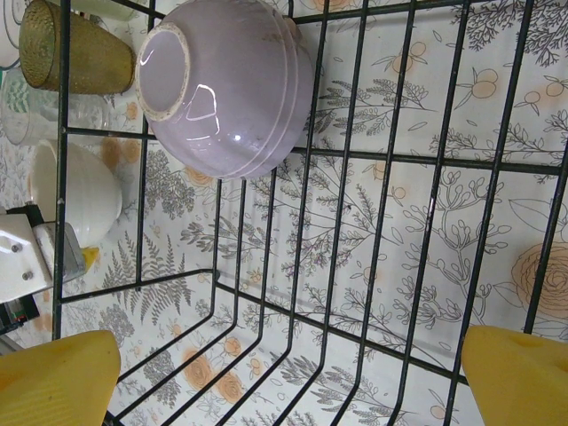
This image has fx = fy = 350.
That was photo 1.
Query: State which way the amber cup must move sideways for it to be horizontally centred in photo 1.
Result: right
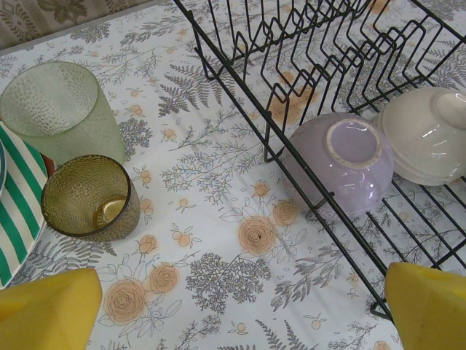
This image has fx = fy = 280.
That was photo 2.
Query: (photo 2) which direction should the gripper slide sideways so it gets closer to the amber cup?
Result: left
